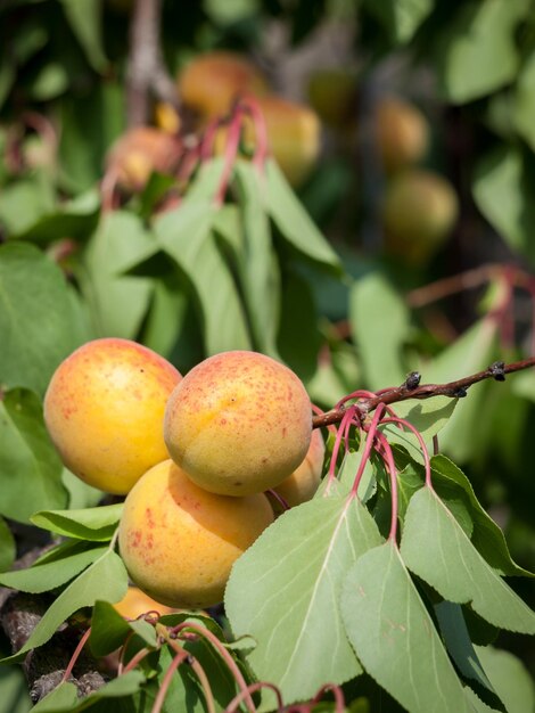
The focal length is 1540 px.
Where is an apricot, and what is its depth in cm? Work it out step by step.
Pixel: (109, 411)
Opposite edges: (100, 489), (118, 338)
Apparent size = sqrt((118 - 100)^2 + (489 - 338)^2) = 152 px
Physical size ≈ 5.0 cm
Depth = focal length * physical size / apparent size = 1540 * 5.0 / 152 = 50.7 cm
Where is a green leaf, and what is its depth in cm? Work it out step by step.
Pixel: (301, 595)
Opposite edges: (285, 699), (321, 499)
Apparent size = sqrt((321 - 285)^2 + (699 - 499)^2) = 203 px
Physical size ≈ 6.1 cm
Depth = focal length * physical size / apparent size = 1540 * 6.1 / 203 = 46.3 cm
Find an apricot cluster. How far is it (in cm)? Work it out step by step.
Pixel: (183, 455)
Opposite edges: (65, 361), (270, 523)
Apparent size = sqrt((270 - 65)^2 + (523 - 361)^2) = 261 px
Physical size ≈ 8.2 cm
Depth = focal length * physical size / apparent size = 1540 * 8.2 / 261 = 48.4 cm
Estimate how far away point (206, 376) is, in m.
0.479
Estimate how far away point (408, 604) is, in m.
0.459
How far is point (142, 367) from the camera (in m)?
0.518
